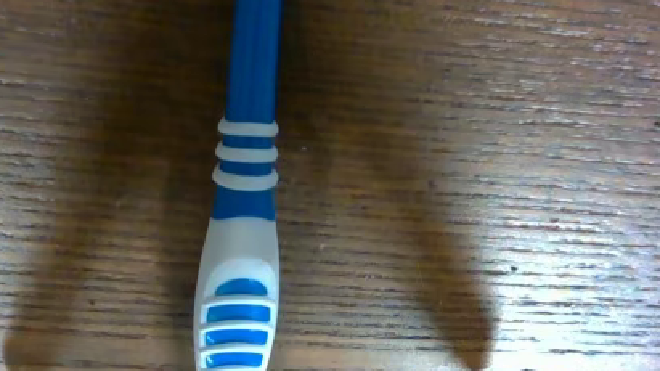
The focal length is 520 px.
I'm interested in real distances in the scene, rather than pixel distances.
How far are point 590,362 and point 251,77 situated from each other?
8.8 centimetres

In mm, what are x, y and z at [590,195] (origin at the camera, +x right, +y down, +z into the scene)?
(43, 2, 92)

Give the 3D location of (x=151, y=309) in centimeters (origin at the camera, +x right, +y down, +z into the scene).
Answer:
(-3.2, 2.2, 8.8)

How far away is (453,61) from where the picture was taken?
8.0cm

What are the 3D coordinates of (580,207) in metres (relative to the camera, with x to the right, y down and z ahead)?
(0.042, 0.004, 0.093)

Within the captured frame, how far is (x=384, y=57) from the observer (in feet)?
0.255

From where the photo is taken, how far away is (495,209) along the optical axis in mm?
91

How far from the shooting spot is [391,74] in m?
0.079

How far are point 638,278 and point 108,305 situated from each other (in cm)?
9.6

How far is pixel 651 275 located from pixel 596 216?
0.019 metres

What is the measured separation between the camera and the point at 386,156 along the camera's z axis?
8.4 cm

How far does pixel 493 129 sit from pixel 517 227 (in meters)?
0.019

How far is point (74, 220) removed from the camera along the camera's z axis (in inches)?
3.14

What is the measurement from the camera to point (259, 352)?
0.265 ft

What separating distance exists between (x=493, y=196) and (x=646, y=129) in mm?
25

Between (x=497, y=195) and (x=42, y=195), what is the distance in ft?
0.241

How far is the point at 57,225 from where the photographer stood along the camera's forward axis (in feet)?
0.262

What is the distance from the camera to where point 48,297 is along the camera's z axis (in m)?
0.084
